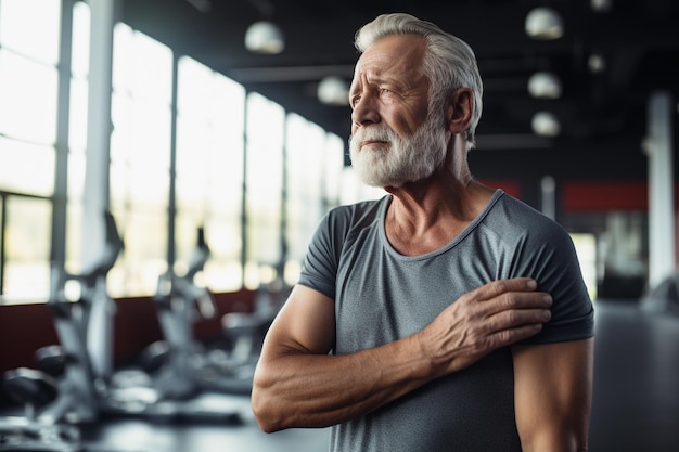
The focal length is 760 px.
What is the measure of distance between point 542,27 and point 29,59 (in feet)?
12.6

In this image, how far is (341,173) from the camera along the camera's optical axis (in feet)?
49.2

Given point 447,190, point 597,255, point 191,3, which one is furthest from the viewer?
point 597,255

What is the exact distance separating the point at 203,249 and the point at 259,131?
213 inches

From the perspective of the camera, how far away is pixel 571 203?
16109 mm

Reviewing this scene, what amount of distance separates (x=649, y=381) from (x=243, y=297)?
18.5ft

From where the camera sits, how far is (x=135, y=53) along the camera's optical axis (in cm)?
733

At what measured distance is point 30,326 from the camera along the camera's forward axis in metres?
5.76

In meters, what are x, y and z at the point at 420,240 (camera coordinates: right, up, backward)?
(0.13, -0.02, -1.20)

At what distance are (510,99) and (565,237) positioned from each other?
11.4 meters

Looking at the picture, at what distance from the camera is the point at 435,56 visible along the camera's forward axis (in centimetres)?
118

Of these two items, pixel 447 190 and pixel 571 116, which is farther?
pixel 571 116

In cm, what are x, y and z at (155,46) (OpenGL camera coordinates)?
(-189, 185, -786)

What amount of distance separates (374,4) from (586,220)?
9780mm

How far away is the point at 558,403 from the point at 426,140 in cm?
43

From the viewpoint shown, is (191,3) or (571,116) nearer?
(191,3)

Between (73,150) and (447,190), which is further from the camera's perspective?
(73,150)

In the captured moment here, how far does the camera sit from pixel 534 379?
3.43 ft

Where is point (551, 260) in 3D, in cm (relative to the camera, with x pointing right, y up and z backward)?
(29, -5, -105)

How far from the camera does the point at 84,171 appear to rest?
6359 millimetres

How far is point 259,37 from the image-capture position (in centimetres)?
620

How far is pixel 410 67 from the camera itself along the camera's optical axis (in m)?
1.18

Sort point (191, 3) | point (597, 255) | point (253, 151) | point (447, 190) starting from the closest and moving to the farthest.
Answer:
point (447, 190), point (191, 3), point (253, 151), point (597, 255)
